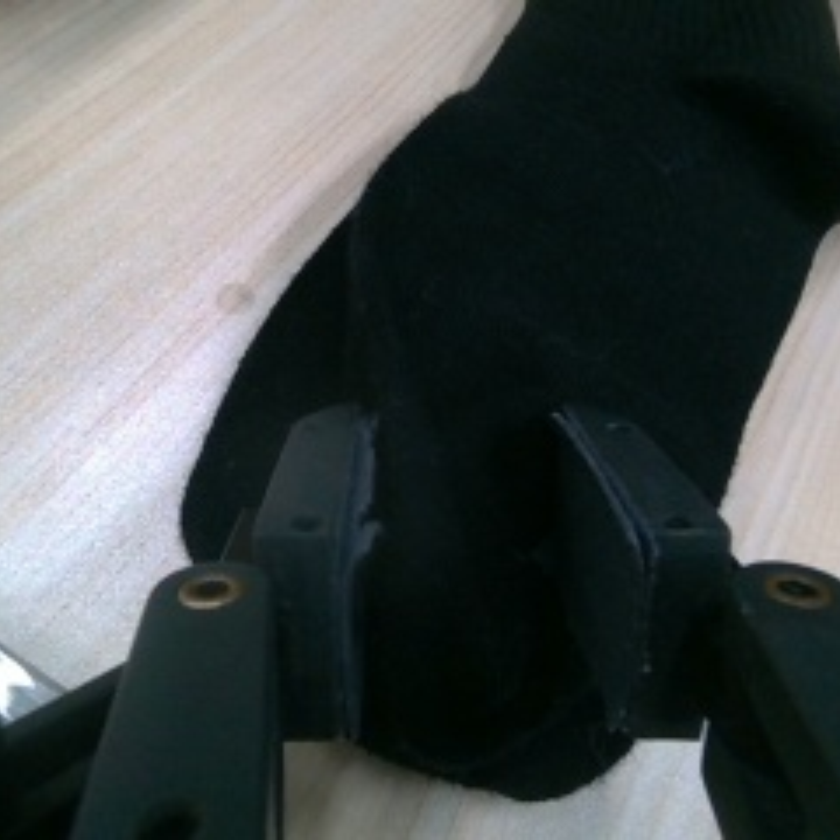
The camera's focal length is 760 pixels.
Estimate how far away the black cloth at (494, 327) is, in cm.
13.1
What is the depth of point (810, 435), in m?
0.15
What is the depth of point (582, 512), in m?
0.09
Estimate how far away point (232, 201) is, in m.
0.14
